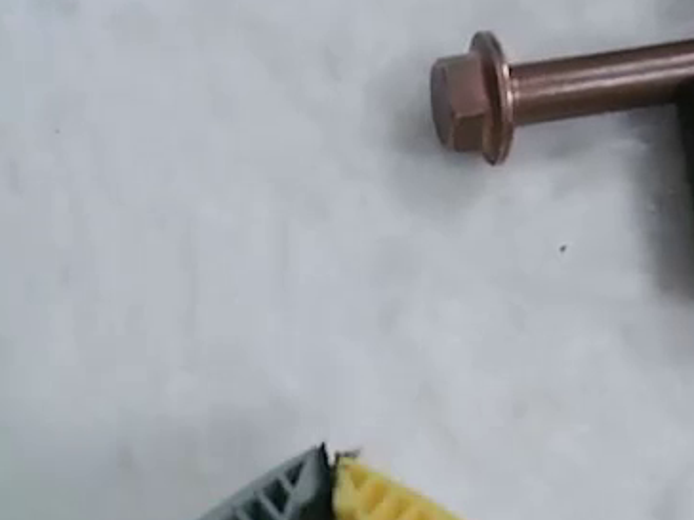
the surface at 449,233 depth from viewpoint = 160 mm
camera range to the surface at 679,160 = 161 mm
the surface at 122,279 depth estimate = 163 mm
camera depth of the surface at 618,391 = 150 mm
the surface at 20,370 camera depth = 160 mm
